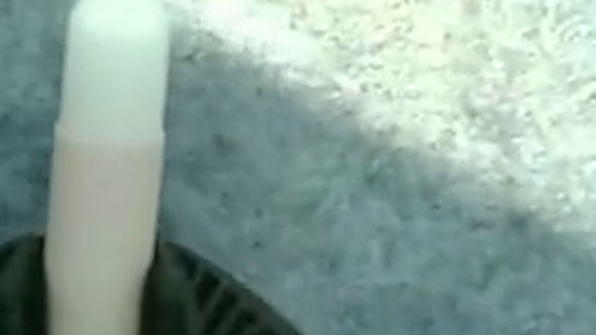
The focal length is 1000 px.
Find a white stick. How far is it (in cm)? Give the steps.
Location: (108, 164)
Endpoints: (48, 299), (140, 307)
Size in the image = sqrt((140 - 48)**2 + (307 - 299)**2) = 92 px
Physical size ~ 1.2 cm
Distance = focal length * physical size / size in the image = 1000 * 1.2 / 92 = 13.0 cm
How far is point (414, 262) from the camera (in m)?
0.155
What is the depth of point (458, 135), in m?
0.149
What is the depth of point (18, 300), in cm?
11.8
